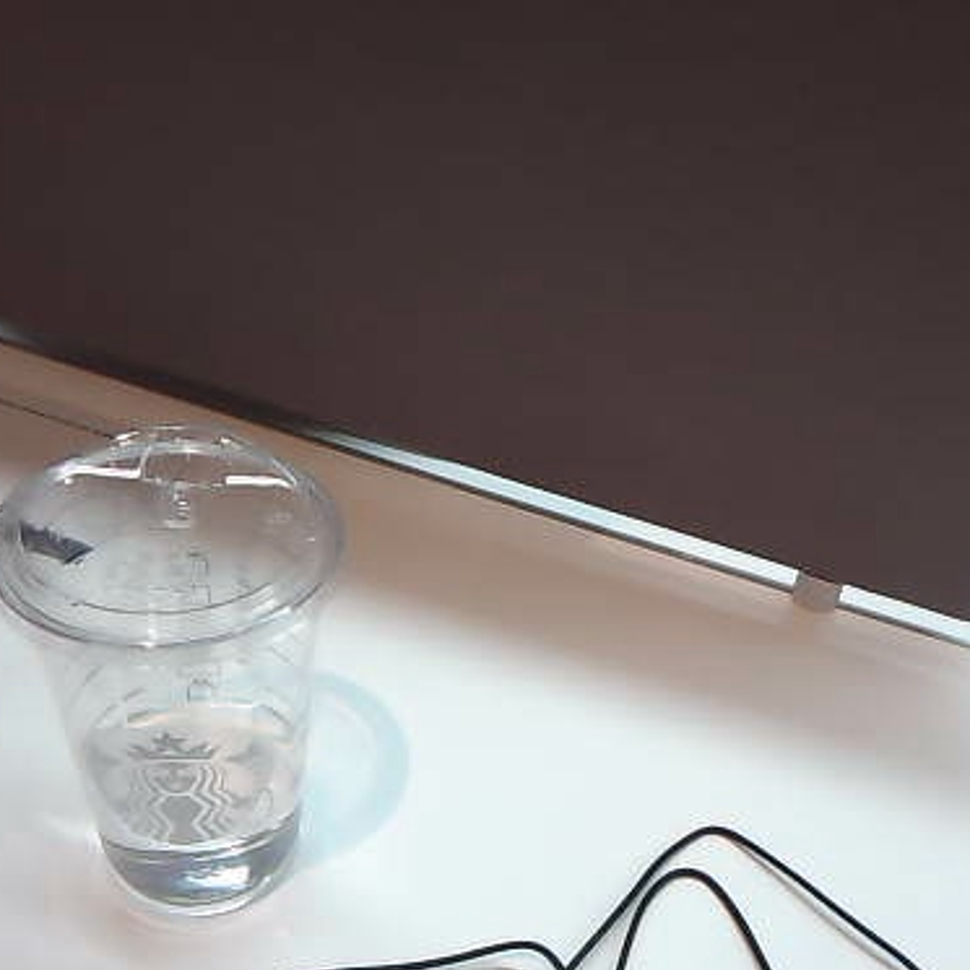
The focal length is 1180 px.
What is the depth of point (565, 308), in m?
0.517
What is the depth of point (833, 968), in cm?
43.2
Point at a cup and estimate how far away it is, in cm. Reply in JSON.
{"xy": [165, 560], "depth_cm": 33.1}
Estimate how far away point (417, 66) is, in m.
0.468
